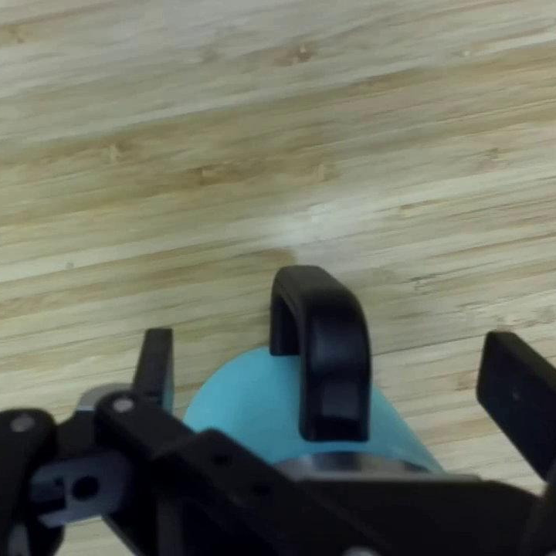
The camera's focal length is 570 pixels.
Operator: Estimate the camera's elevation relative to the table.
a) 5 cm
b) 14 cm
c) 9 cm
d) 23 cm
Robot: d) 23 cm
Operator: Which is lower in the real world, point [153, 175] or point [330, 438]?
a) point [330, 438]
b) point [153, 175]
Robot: b) point [153, 175]
